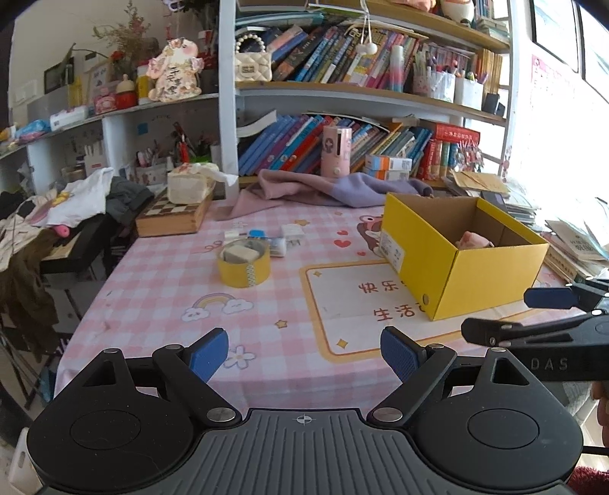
### Which is farther out, point (201, 323) or point (480, 104)?
Point (480, 104).

### Along the optical axis, what's the offset from point (374, 202) to point (400, 117)? A rough figure will do.
11 cm.

### Calculate the distance from point (400, 117) to point (480, 104). A rough figure will do.
30 cm.

### Point (299, 73) is how far from the camera? A rough figure will do.
70 cm.

### Does point (365, 121) fall at a range of less than 60 cm from the camera?
No.

